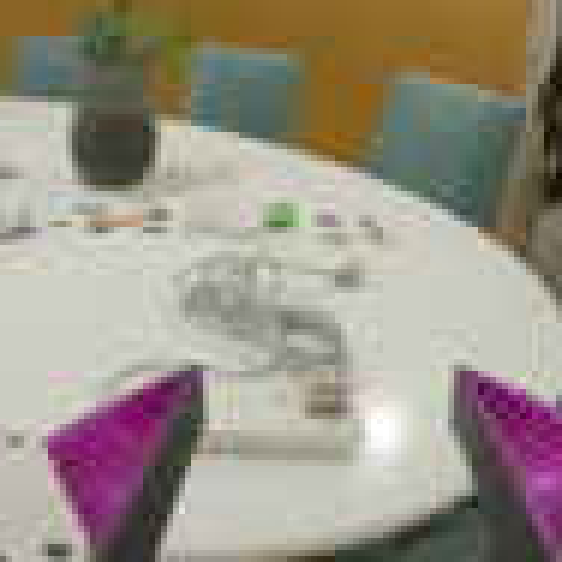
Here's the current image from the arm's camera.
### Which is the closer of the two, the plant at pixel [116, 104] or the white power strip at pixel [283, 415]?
The white power strip.

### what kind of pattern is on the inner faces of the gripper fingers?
ridged stripes

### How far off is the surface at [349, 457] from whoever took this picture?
~0.50 meters.

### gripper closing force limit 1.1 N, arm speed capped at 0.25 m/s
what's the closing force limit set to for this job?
the closing force limit is 1.1 N.

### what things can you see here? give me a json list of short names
["white table", "power strip", "coiled grey cable", "plug adapter", "vase with green plant", "teal chairs", "small colourful pieces", "green object", "gripper fingers"]

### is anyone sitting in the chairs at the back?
no, they're empty

